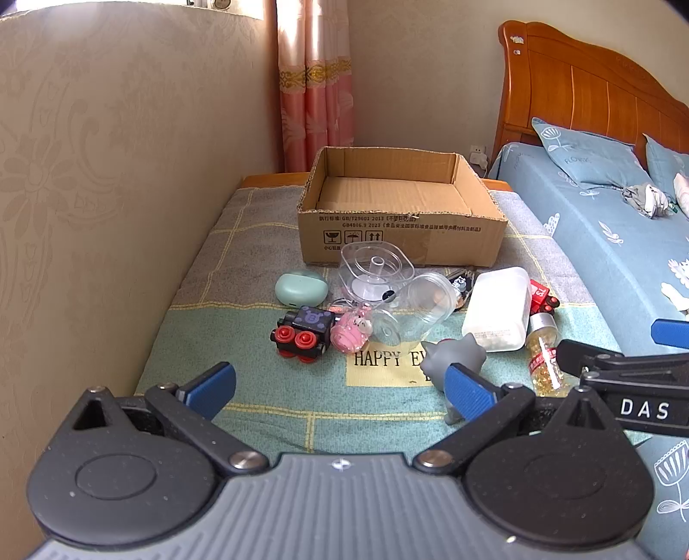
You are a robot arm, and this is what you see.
the spot at [172, 188] depth from viewpoint: 0.361m.
the red toy car @ [542, 297] depth from viewpoint: 0.321m.
the empty cardboard box @ [400, 223] depth from viewpoint: 0.359m.
the black toy train @ [304, 331] depth from viewpoint: 0.298m.
